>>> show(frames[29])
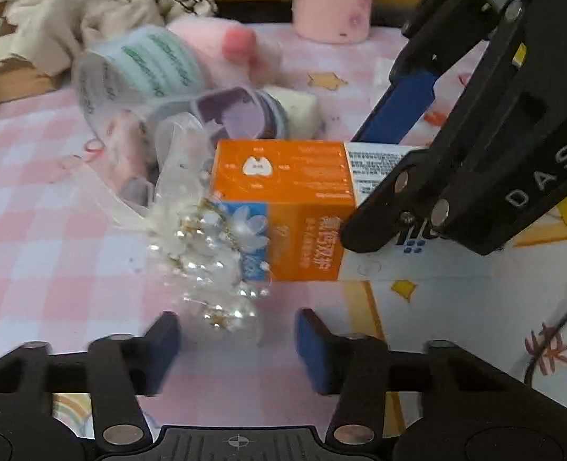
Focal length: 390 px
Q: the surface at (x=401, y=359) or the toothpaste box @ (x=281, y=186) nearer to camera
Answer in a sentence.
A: The surface at (x=401, y=359) is nearer the lens.
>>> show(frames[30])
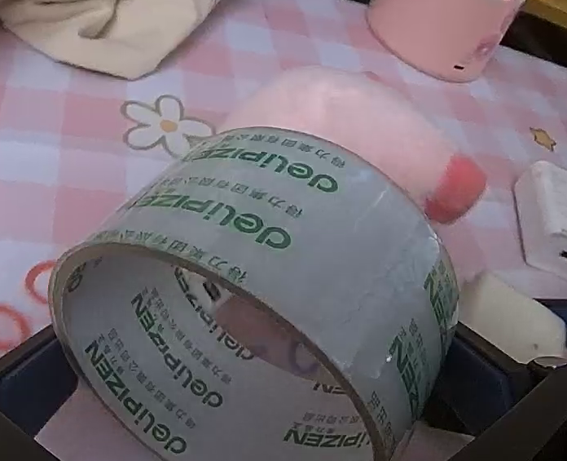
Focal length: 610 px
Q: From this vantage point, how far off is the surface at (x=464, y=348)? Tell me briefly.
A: Roughly 125 mm from the viewpoint.
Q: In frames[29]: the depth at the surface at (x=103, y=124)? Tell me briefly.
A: 237 mm.
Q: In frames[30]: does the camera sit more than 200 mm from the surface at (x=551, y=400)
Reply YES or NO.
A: NO
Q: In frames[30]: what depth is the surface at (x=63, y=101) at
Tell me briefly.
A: Around 238 mm.
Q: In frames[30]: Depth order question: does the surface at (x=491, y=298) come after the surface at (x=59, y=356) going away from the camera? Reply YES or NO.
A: YES
